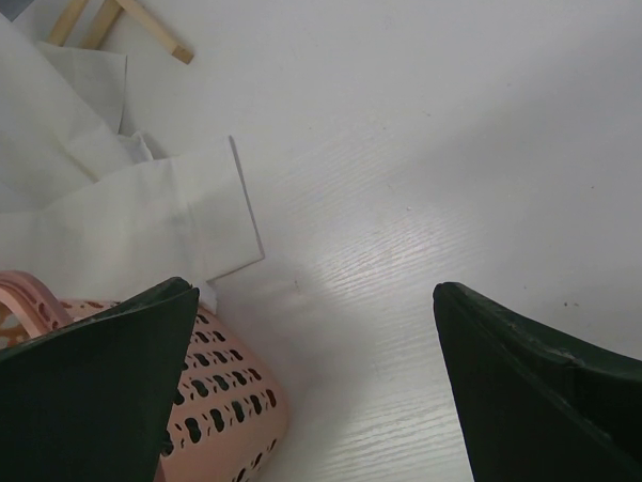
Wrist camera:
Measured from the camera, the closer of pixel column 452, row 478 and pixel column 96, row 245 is pixel column 452, row 478.
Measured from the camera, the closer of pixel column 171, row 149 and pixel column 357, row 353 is pixel column 357, row 353.
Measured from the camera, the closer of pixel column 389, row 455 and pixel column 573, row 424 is pixel column 573, row 424.
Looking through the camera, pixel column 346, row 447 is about 0.32 m away.
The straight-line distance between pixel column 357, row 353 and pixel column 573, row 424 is 0.25 m.
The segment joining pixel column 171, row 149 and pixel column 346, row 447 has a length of 0.32 m.
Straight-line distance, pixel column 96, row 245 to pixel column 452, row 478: 0.35 m.
